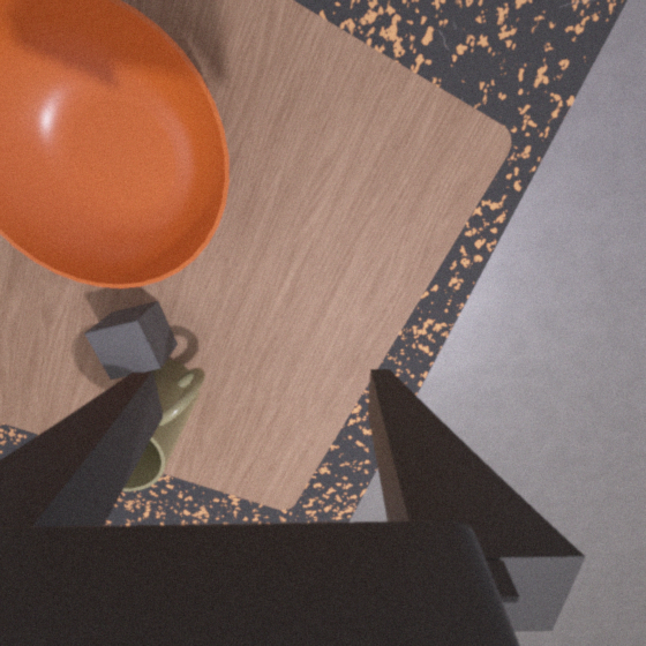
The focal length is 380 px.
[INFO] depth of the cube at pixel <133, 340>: 31 cm.
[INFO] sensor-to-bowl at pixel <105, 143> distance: 29 cm.
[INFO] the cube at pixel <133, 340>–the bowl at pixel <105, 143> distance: 16 cm.
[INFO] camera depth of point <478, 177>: 31 cm.
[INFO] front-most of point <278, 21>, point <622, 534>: Point <278, 21>.
